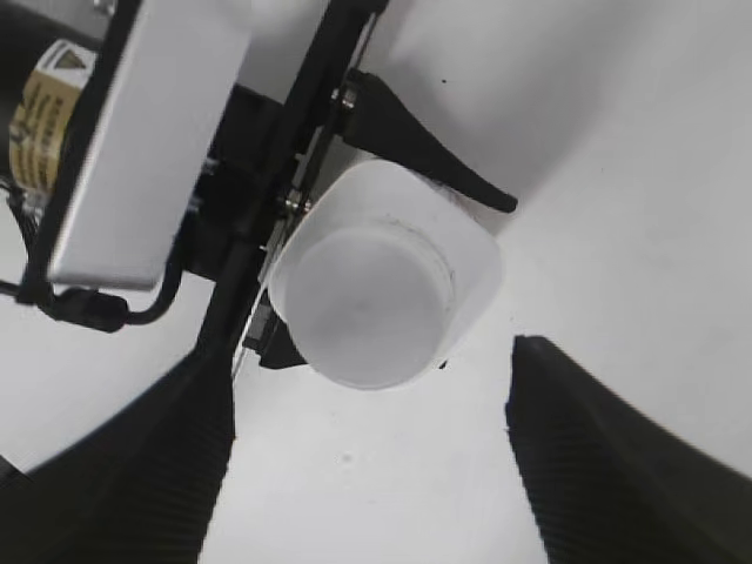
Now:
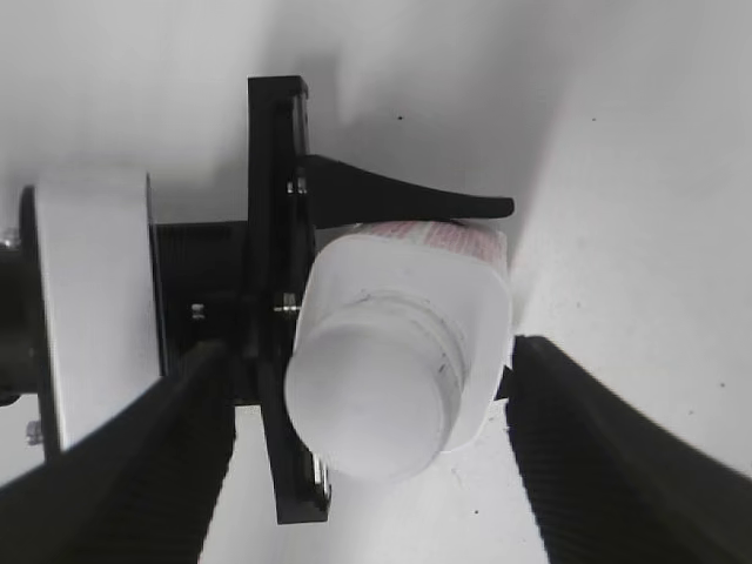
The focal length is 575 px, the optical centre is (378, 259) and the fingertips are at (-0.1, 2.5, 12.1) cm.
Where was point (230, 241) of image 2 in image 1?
[259, 116]
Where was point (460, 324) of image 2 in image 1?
[460, 284]
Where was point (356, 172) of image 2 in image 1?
[405, 111]
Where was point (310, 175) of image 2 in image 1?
[363, 93]
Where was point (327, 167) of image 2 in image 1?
[383, 94]
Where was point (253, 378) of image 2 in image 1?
[226, 253]
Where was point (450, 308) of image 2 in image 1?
[458, 266]
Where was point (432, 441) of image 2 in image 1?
[412, 369]
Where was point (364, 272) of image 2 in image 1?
[396, 200]
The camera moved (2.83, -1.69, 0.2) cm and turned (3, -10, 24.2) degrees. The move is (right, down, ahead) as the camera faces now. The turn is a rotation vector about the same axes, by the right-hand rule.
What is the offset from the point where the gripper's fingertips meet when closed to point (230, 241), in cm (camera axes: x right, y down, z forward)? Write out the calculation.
Same point in image 1: (259, 116)
Lens distortion: small
Corrected for the turn = (259, 116) rotated by (-3, 10, -24.2) degrees = (319, 189)
Disparity in x = 319 − 230 = 89 px
Pixels from centre = 319 − 378 = -59 px
Depth = (focal length × move right − pixels from centre × move ahead) ÷ disparity = (575 × 2.83 − (-59) × 0.2) ÷ 89 = (1627.25 − (-11.8)) ÷ 89 = 1639.05 ÷ 89 = 18.4 cm
Right of the camera = (x − centre x) × depth ÷ focal length = (230 − 378) × 18.4 ÷ 575 = -4.7 cm
Down from the camera = (y − centre y) × depth ÷ focal length = (241 − 259) × 18.4 ÷ 575 = -0.6 cm
Offset = (right, down, depth) − fingertips = (-4.7, -0.6, 18.4) − (-0.1, 2.5, 12.1) = (-4.6, -3.1, 6.3) cm
Would closing now pinch that exact spot? no
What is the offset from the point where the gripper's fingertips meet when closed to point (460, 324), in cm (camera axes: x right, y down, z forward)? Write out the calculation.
Same point in image 1: (460, 284)
Lens distortion: small
Corrected for the turn = (460, 284) rotated by (-3, 10, -24.2) degrees = (573, 256)
Disparity in x = 573 − 460 = 113 px
Pixels from centre = 573 − 378 = 195 px
Depth = (focal length × move right − pixels from centre × move ahead) ÷ disparity = (575 × 2.83 − 195 × 0.2) ÷ 113 = (1627.25 − 39) ÷ 113 = 1588.25 ÷ 113 = 14.1 cm
Right of the camera = (x − centre x) × depth ÷ focal length = (460 − 378) × 14.1 ÷ 575 = 2.0 cm
Down from the camera = (y − centre y) × depth ÷ focal length = (324 − 259) × 14.1 ÷ 575 = 1.6 cm
Offset = (right, down, depth) − fingertips = (2.0, 1.6, 14.1) − (-0.1, 2.5, 12.1) = (2.1, -0.9, 2.0) cm
Would closing now pinch that exact spot? no
